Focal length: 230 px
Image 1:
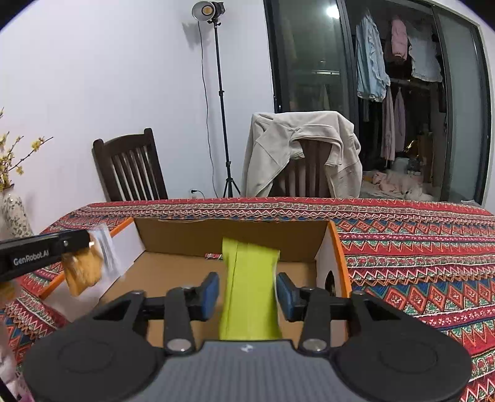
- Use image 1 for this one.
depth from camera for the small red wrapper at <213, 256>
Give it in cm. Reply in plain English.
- Looking through the camera, the small red wrapper at <213, 256> is about 36.3 cm away.
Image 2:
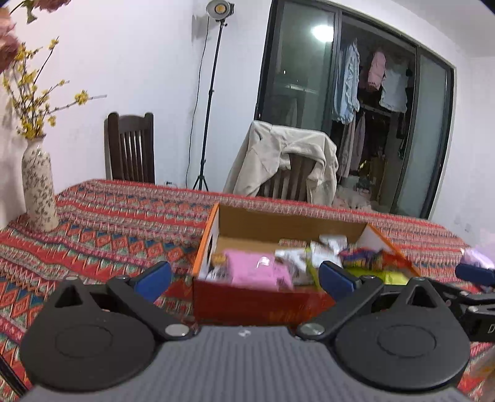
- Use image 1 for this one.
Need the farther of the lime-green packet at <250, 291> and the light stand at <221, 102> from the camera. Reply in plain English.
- When the lime-green packet at <250, 291> and the light stand at <221, 102> are compared by camera distance, the farther is the light stand.
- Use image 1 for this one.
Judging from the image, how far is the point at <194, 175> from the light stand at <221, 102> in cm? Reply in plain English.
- The estimated distance from the light stand at <221, 102> to the point at <194, 175> is 59.6 cm.
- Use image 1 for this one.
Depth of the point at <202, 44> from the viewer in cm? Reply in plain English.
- The depth of the point at <202, 44> is 133.7 cm.
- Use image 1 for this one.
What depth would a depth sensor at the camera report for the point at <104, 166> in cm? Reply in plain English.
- The distance from the camera to the point at <104, 166> is 76.0 cm.
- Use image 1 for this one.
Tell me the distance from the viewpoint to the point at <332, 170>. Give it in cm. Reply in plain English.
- The camera is separated from the point at <332, 170> by 100.1 cm.
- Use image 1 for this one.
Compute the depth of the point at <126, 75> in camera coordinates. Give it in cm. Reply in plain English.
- The depth at the point at <126, 75> is 82.7 cm.
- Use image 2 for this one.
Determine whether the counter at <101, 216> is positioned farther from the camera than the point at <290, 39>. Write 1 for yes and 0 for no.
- 0
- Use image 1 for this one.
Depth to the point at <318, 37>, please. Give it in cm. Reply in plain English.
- The depth of the point at <318, 37> is 138.0 cm.
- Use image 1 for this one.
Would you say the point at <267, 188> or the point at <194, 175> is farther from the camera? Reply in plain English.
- Comparing the point at <267, 188> with the point at <194, 175>, the object at greater depth is the point at <194, 175>.
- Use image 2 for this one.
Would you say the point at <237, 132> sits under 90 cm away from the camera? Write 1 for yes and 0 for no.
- 0
